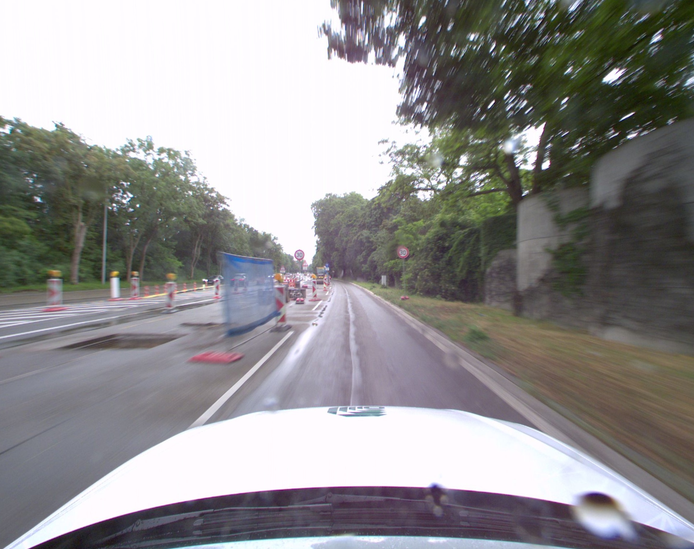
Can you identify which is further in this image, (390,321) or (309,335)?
(390,321)

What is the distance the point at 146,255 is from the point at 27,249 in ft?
56.0

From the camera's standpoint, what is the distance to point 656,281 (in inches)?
260

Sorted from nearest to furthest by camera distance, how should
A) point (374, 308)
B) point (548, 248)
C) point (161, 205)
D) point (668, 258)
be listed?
1. point (668, 258)
2. point (548, 248)
3. point (374, 308)
4. point (161, 205)

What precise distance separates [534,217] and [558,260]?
69.1 inches

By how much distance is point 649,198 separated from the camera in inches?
266

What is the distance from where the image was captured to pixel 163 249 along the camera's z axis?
46.0 meters

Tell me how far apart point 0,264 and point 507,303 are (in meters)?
32.0

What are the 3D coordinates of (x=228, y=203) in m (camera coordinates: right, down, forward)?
(-19.50, -11.44, 57.63)

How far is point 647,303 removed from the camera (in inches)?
268

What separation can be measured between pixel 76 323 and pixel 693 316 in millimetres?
19365

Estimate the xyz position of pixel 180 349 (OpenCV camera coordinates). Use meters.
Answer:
(-3.56, 1.57, 7.50)

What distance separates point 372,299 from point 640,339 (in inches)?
623

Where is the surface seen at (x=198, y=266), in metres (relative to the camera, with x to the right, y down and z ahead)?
(-29.13, -1.55, 69.02)

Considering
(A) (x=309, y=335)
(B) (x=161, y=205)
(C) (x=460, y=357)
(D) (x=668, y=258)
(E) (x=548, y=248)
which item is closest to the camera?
(C) (x=460, y=357)

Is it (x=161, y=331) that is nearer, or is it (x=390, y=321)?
(x=161, y=331)

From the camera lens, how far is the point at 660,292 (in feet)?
21.6

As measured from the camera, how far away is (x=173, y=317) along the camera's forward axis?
42.6 feet

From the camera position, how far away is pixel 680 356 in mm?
5738

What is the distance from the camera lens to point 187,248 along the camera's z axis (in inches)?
2306

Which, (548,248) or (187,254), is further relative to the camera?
(187,254)

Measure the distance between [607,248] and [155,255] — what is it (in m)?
47.3

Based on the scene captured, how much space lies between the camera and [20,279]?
28.1m
